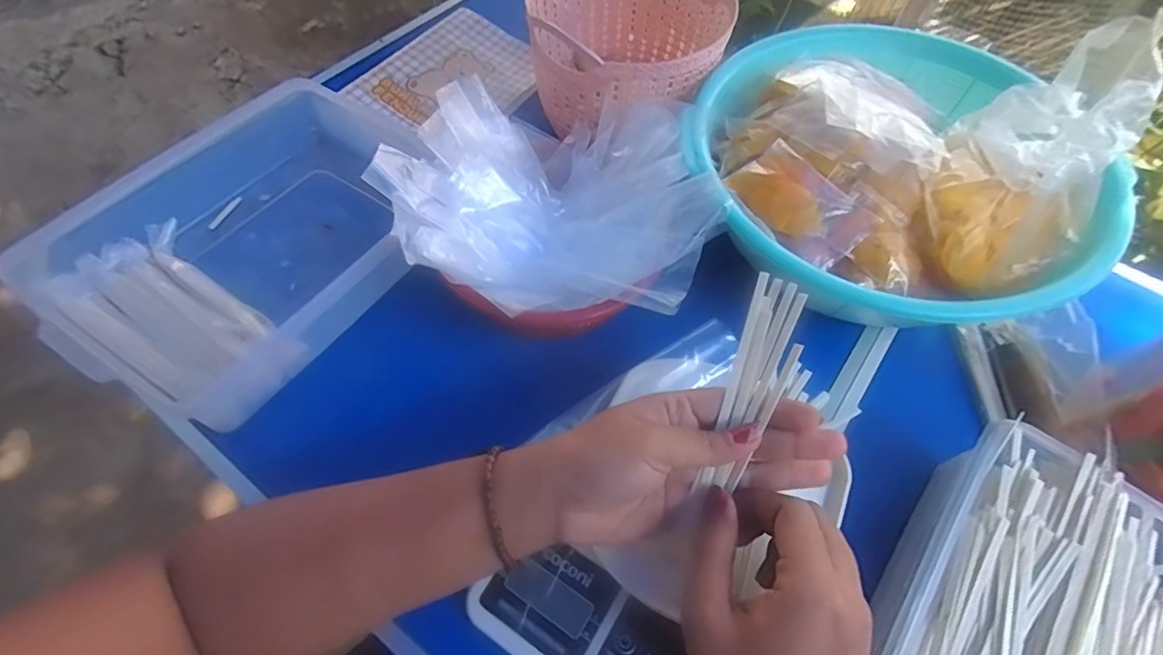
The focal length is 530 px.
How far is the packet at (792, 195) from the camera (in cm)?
38.1
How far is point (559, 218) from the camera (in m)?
0.35
